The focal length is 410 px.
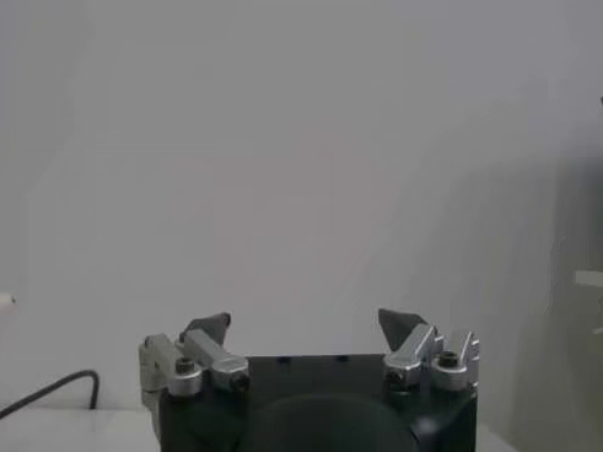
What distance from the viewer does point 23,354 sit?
48.9 cm

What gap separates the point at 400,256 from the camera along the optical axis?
1.823 ft

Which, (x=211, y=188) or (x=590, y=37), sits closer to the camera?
(x=211, y=188)

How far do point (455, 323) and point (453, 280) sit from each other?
60mm

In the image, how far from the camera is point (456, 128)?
575 mm

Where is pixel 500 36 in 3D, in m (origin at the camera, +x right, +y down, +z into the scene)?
(0.288, -0.275, 0.591)

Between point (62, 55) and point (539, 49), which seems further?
point (539, 49)

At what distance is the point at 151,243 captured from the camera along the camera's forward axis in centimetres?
51.5

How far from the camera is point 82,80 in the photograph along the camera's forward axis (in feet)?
1.72

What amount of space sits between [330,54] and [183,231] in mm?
310

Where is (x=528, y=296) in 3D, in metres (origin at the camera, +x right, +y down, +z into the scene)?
(0.326, 0.101, 0.580)

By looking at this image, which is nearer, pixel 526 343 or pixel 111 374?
pixel 111 374

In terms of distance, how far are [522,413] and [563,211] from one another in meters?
0.30

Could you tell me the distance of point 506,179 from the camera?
0.58 metres

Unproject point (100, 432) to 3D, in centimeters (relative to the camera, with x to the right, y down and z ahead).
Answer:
(-22.4, 23.0, 43.8)

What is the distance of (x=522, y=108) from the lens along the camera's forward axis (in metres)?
0.59

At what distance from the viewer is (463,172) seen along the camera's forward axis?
1.882 feet

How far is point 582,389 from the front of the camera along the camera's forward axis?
588mm

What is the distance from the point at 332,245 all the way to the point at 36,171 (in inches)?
15.52

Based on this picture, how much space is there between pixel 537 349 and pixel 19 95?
78.7cm

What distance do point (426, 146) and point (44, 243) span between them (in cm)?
52.0
